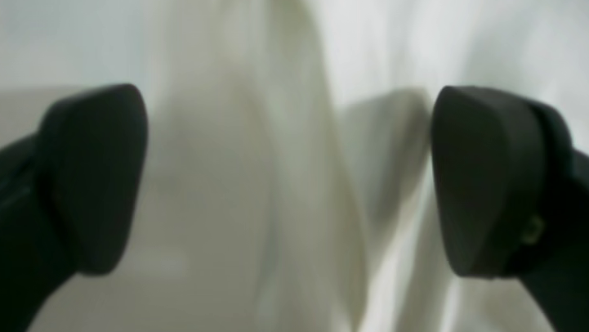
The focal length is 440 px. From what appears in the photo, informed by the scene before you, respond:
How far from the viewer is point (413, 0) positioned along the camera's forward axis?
0.11 meters

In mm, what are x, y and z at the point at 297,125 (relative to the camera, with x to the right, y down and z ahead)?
(1, -10, 112)

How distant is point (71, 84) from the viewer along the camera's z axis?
0.353ft

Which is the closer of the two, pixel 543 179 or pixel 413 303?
pixel 543 179

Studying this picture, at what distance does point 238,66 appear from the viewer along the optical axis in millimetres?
110

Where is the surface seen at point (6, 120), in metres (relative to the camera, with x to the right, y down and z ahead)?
(-0.070, -0.011, 0.107)

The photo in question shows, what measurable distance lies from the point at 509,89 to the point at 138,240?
0.340 ft

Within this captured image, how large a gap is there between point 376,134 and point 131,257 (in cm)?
6.9

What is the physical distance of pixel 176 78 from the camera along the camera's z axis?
0.360 ft

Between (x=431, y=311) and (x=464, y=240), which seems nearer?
(x=464, y=240)

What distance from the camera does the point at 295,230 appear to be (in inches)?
4.51

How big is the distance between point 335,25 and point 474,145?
1.89 inches

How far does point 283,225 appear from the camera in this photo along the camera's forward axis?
114 millimetres

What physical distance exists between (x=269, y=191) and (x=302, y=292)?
0.03 m

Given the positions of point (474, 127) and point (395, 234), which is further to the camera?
point (395, 234)

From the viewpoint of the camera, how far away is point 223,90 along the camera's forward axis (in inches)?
4.36

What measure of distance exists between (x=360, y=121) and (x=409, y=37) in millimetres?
25

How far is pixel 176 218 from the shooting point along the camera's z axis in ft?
0.37

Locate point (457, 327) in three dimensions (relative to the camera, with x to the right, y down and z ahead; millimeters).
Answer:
(43, 42, 118)

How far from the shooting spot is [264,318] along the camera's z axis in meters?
0.12

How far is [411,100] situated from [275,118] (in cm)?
3.5
